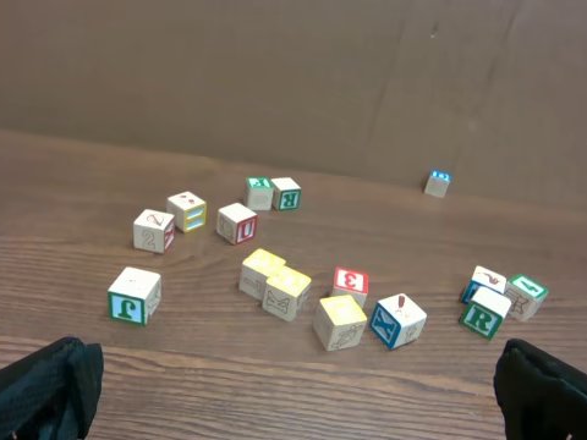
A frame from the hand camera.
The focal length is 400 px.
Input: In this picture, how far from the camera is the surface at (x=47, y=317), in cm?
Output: 29.8
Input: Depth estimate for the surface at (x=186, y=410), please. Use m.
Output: 0.255
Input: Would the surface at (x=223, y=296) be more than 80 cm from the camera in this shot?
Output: No.
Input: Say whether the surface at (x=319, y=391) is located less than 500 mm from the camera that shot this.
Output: Yes.
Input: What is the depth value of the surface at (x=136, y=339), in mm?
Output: 296
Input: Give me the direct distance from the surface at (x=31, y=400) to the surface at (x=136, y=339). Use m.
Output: 0.242
